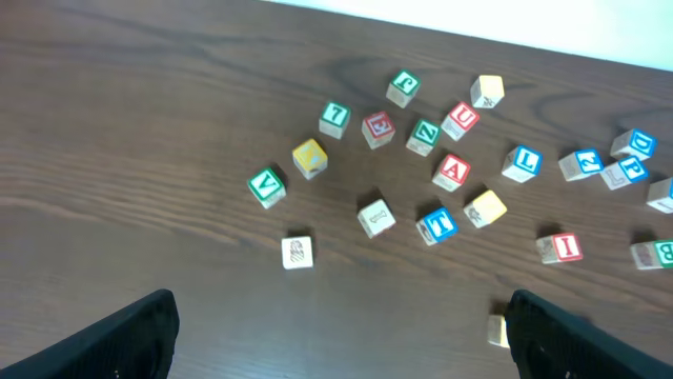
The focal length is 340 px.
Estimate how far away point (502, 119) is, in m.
0.461
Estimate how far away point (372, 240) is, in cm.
40.0
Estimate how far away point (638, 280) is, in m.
0.406
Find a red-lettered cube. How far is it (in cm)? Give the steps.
Position in the image: (452, 173)
Edges: (443, 188), (460, 159)
Apparent size = √((460 − 443)² + (188 − 159)²) = 34 px
Real size ≈ 4.0 cm
Distance = focal length × real size / apparent size = 340 × 4.0 / 34 = 40.0 cm
